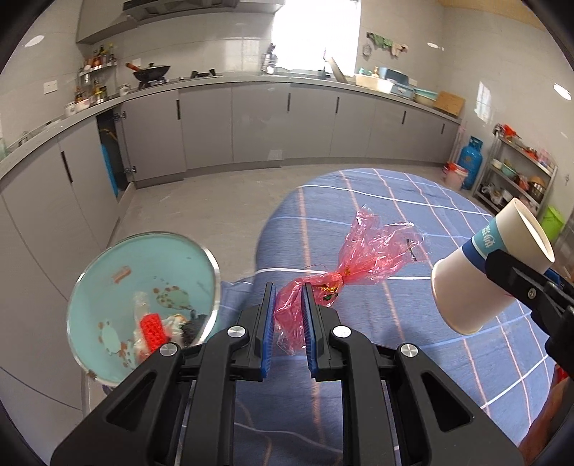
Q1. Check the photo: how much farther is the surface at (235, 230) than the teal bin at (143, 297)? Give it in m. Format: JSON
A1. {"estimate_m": 0.92}

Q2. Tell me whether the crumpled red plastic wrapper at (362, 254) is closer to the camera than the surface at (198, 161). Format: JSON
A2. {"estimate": true}

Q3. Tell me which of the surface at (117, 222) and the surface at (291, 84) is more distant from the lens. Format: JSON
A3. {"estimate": "surface at (291, 84)"}

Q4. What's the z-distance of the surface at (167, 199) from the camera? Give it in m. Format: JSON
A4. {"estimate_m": 1.40}

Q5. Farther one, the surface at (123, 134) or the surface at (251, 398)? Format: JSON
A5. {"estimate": "surface at (123, 134)"}

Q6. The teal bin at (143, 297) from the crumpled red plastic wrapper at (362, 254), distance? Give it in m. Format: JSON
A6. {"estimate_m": 0.34}

